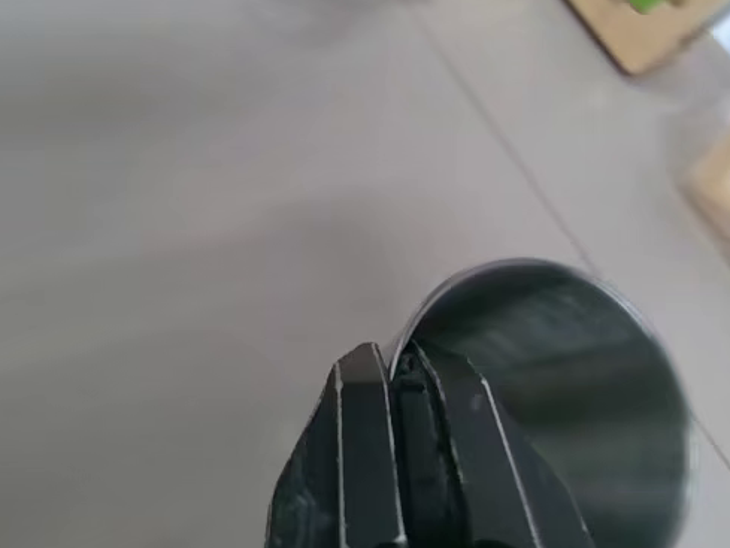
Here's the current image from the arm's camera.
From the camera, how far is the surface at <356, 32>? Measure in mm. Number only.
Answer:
267
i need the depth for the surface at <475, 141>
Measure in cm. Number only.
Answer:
28.2
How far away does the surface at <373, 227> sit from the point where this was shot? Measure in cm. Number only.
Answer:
21.1
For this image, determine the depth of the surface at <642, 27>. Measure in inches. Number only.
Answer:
14.4
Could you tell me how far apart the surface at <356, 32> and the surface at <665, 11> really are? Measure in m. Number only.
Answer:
0.205
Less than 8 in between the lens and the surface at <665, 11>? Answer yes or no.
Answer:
no
